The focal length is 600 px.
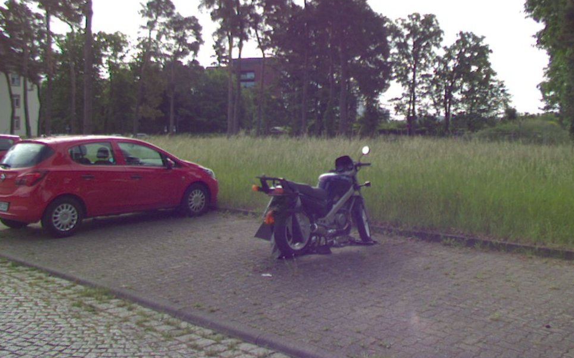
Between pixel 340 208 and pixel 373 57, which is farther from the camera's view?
pixel 373 57

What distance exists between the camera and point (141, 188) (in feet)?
32.2

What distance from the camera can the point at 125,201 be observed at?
31.7ft

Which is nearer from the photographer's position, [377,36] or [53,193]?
[53,193]

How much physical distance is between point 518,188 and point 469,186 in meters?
0.70

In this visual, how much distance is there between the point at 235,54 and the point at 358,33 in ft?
48.0

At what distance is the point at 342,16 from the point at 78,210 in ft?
160

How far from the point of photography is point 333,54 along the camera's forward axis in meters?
63.7

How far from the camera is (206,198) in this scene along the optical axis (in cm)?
1096

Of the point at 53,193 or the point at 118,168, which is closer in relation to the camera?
the point at 53,193

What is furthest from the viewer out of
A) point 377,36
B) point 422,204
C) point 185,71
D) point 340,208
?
point 185,71

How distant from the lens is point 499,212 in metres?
8.38

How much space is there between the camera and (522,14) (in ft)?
92.4

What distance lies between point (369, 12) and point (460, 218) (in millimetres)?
48438

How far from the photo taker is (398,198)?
9.53 m

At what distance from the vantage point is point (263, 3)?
184 feet

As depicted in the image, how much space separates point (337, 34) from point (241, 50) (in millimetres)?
11890

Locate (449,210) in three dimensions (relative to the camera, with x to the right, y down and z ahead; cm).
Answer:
(240, 45, 881)

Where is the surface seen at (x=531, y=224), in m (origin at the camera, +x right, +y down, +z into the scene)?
(3.33, 0.60, 8.13)

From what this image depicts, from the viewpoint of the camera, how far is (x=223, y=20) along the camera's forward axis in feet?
172

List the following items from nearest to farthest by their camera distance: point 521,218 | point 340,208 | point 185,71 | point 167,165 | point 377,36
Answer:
point 340,208 < point 521,218 < point 167,165 < point 377,36 < point 185,71

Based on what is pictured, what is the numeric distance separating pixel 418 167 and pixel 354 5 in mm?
49167

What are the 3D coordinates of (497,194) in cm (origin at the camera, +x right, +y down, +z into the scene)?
(305, 21, 860)
